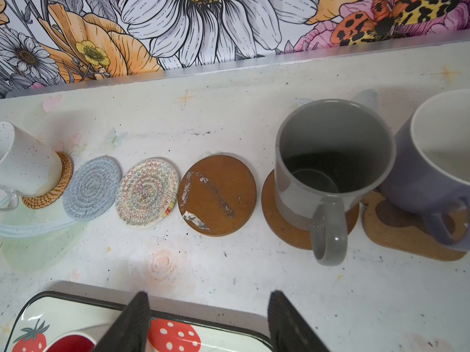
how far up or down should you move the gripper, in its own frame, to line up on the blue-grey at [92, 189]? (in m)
For the arm to point straight at the blue-grey at [92, 189], its up/down shift in the tool frame is 0.089 m down.
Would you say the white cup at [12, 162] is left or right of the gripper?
Left, I think.
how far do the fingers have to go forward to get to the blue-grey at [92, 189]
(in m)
0.255 m in the pointing direction.
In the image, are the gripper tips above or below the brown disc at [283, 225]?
In the image, the gripper tips are below the brown disc at [283, 225].
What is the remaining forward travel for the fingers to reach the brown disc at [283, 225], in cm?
Looks like 14.6 cm.
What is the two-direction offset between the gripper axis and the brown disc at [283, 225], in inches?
Move the gripper 3.6 in to the right and 3.0 in down.
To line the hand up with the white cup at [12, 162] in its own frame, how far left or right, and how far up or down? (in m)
To line the gripper up with the white cup at [12, 162] in its own frame, it should move 0.273 m to the left and 0.030 m down.
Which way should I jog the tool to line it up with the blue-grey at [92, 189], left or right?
left
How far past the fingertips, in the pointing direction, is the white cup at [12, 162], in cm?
Roughly 22.5 cm.
